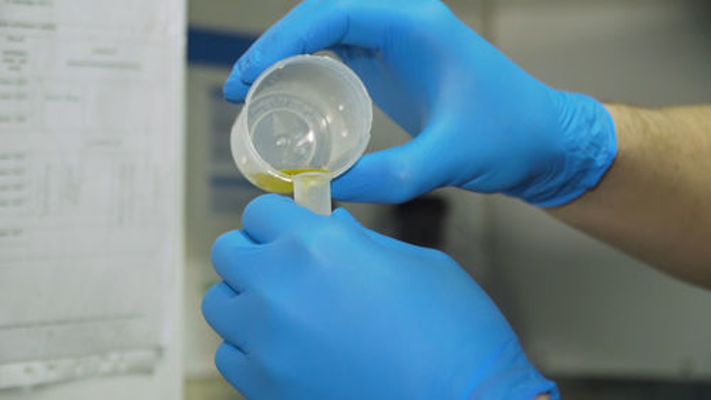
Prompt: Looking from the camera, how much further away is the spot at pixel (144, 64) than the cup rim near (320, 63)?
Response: 3.1 inches

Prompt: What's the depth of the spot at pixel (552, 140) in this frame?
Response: 15.1 inches

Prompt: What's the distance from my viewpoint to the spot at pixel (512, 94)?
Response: 14.6 inches

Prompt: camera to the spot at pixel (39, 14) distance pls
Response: 14.2 inches

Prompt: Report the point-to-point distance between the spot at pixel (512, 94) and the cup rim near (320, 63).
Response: 4.8 inches

